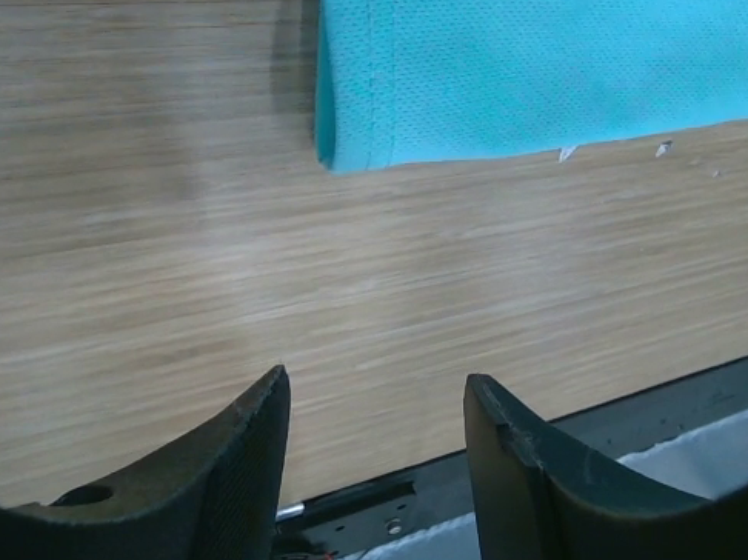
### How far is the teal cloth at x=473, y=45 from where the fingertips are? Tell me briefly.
8.8 cm.

